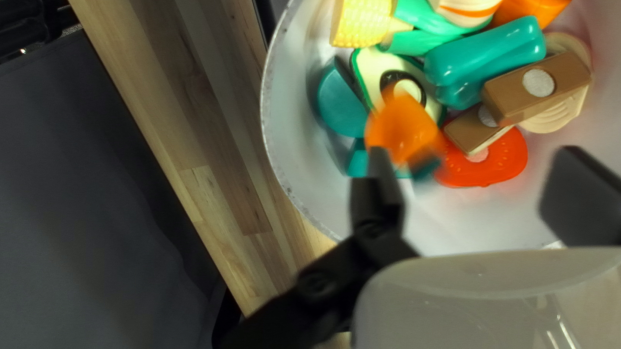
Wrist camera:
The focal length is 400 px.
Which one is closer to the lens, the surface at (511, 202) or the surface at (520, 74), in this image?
surface at (520, 74)
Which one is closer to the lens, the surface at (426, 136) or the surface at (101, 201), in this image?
surface at (426, 136)
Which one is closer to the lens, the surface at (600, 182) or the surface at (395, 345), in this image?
surface at (395, 345)
